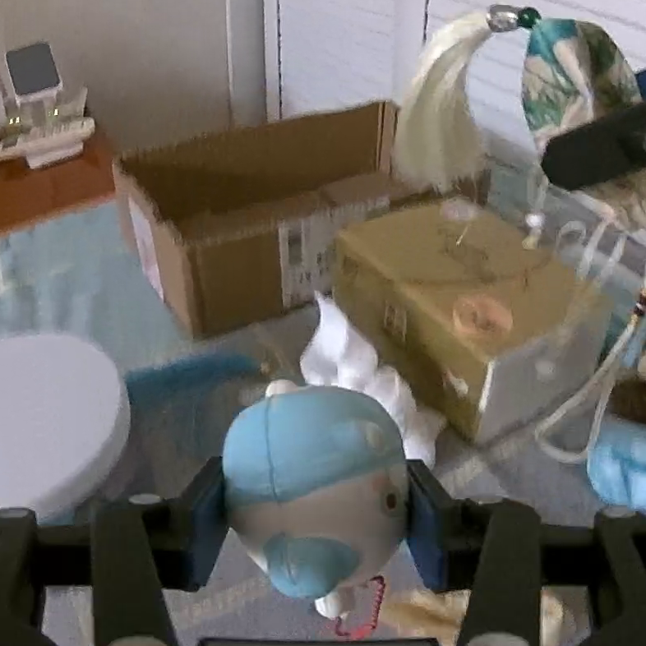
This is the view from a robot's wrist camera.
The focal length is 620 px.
The horizontal direction the cardboard box near (440, 284) must move in the image to reach the small plush toy near (313, 459) is left.
the cardboard box near (440, 284) is the destination; in depth from the camera, the small plush toy near (313, 459) goes farther
The way the small plush toy near (313, 459) must go, vertically in the frame, to land at the cardboard box near (440, 284) is up.
